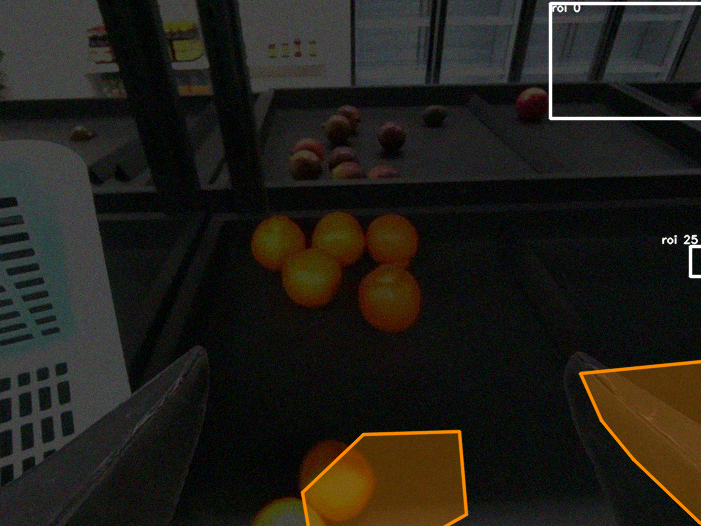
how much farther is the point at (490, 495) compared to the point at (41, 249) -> 15.1 cm
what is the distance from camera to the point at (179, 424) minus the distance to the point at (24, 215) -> -21.0 cm
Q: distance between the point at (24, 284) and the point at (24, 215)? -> 5.8 cm
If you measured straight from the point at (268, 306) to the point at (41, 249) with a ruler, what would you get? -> 42.5 cm
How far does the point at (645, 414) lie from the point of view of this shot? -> 7.7 cm
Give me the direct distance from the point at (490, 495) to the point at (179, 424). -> 46.5 cm
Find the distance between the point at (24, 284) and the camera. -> 32.1 cm
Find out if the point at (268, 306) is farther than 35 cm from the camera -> yep
